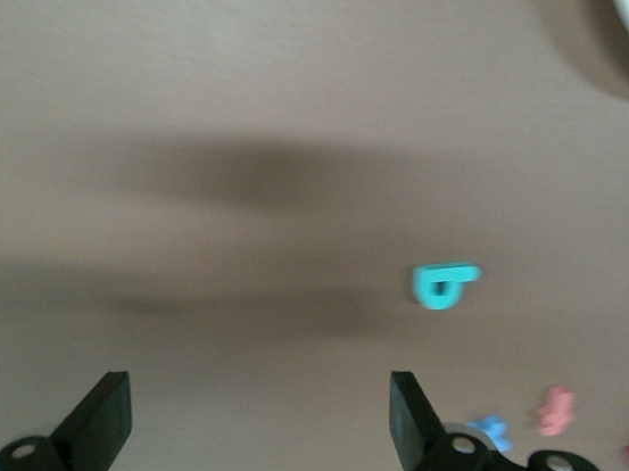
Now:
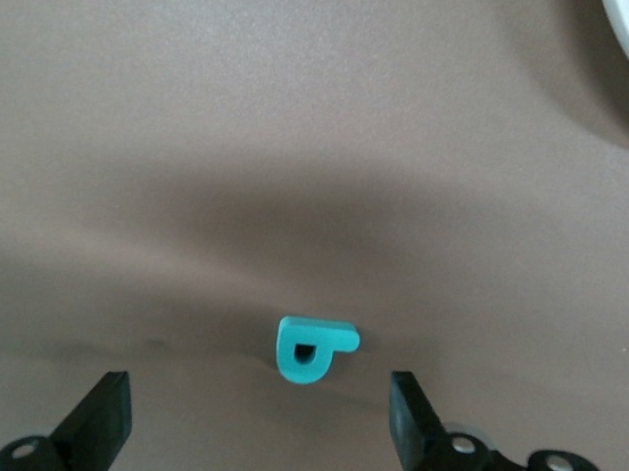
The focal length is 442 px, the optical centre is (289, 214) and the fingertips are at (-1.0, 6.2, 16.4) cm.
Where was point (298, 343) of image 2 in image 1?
[433, 282]
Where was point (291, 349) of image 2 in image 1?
[429, 287]
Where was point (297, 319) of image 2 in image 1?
[430, 265]
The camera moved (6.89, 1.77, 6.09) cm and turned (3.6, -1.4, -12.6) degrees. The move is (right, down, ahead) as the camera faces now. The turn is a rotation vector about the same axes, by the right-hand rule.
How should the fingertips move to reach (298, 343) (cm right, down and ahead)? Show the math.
In image 1: (433, 282)
Lens distortion: small
Corrected for the turn = (433, 282) rotated by (-3.6, 1.4, 12.6) degrees = (425, 343)
Shift in x = 425 - 298 = 127 px
Pixels from centre = 425 - 289 = 136 px
Depth = (focal length · move right - pixels from centre · move ahead) / shift = (442 · 6.89 - 136 · 6.09) / 127 = (3045.38 - 828.24) / 127 = 2217.14 / 127 = 17.5 cm
Right of the camera = (x - centre x) · depth / focal length = (298 - 289) · 17.5 / 442 = 0.4 cm
Down from the camera = (y - centre y) · depth / focal length = (343 - 214) · 17.5 / 442 = 5.1 cm
Offset = (right, down, depth) - fingertips = (0.4, 5.1, 17.5) - (-1.0, 6.2, 16.4) = (1.4, -1.1, 1.1) cm
Is that point where the fingertips would close? maybe
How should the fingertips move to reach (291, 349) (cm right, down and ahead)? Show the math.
In image 1: (429, 287)
Lens distortion: small
Corrected for the turn = (429, 287) rotated by (-3.6, 1.4, 12.6) degrees = (420, 347)
Shift in x = 420 - 291 = 129 px
Pixels from centre = 420 - 289 = 131 px
Depth = (focal length · move right - pixels from centre · move ahead) / shift = (442 · 6.89 - 131 · 6.09) / 129 = (3045.38 - 797.79) / 129 = 2247.59 / 129 = 17.4 cm
Right of the camera = (x - centre x) · depth / focal length = (291 - 289) · 17.4 / 442 = 0.1 cm
Down from the camera = (y - centre y) · depth / focal length = (349 - 214) · 17.4 / 442 = 5.3 cm
Offset = (right, down, depth) - fingertips = (0.1, 5.3, 17.4) - (-1.0, 6.2, 16.4) = (1.1, -0.9, 1.0) cm
Is that point where the fingertips would close? maybe
